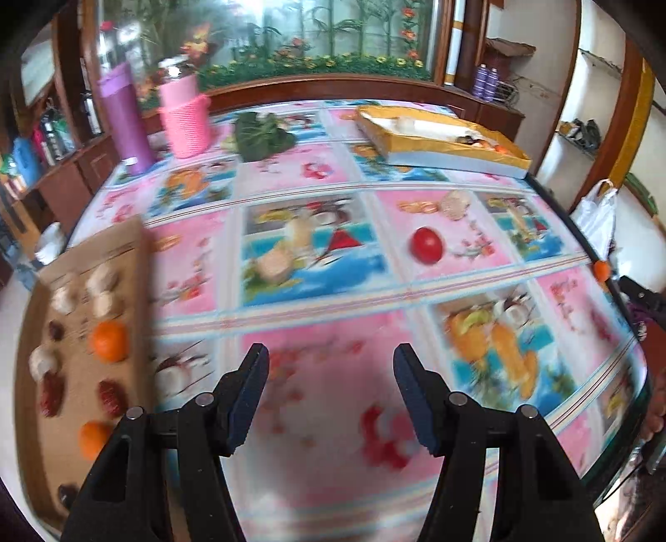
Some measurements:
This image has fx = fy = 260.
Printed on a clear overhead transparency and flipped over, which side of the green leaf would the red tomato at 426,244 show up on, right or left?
Left
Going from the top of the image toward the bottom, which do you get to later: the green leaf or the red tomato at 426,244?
The red tomato
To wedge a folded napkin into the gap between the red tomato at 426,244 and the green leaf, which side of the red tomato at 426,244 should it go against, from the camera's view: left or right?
Left
